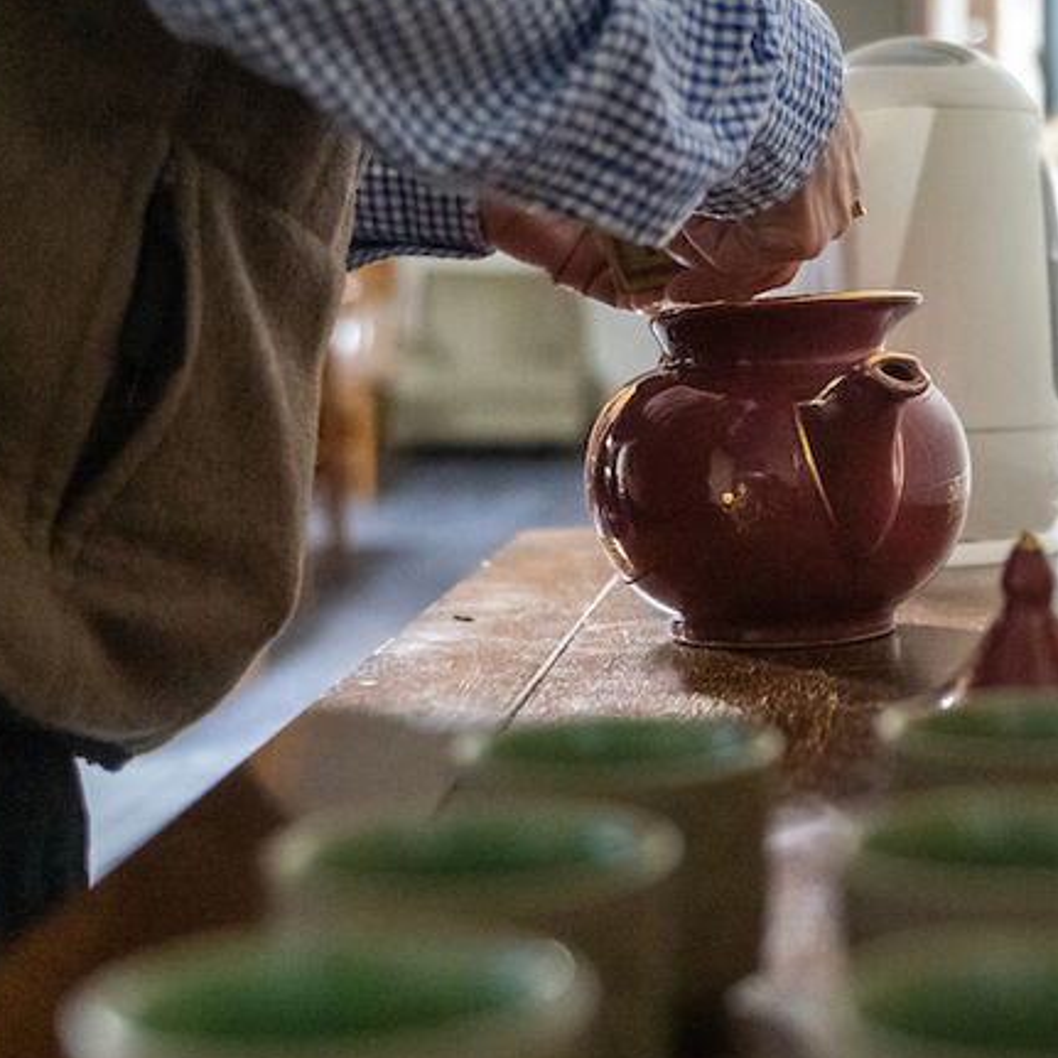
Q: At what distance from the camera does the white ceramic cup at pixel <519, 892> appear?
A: Approximately 61.2 centimetres.
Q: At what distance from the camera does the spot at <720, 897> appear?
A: Approximately 68.5 centimetres.
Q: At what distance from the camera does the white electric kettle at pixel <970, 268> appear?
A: Approximately 156.7 centimetres.
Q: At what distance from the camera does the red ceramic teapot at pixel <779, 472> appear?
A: Approximately 108.0 centimetres.
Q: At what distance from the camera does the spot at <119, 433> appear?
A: Approximately 97.7 centimetres.
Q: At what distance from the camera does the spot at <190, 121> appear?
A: Approximately 96.4 centimetres.
